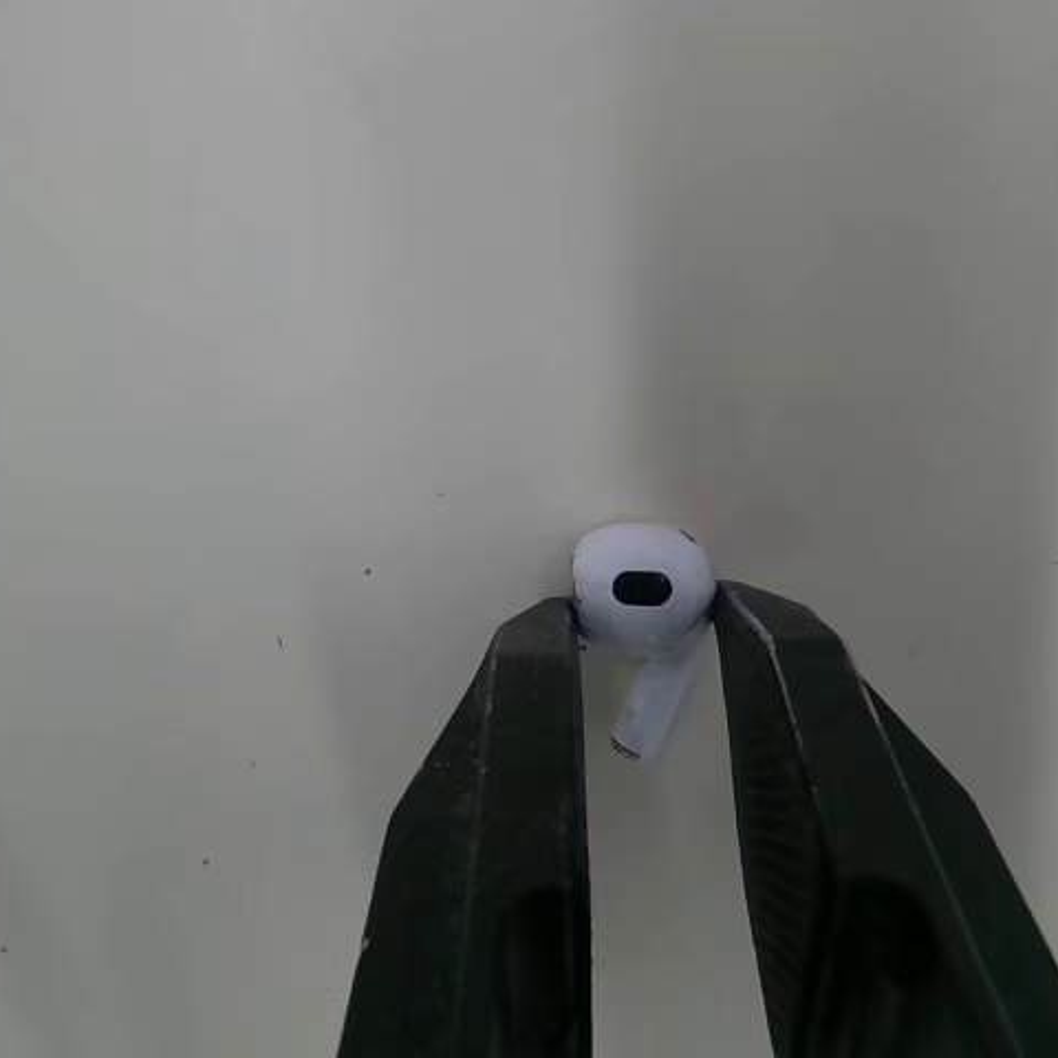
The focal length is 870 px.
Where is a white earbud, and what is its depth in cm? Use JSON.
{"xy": [644, 583], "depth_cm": 9.5}
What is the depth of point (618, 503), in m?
0.102
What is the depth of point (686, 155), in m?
0.089
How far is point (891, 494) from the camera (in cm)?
10.3
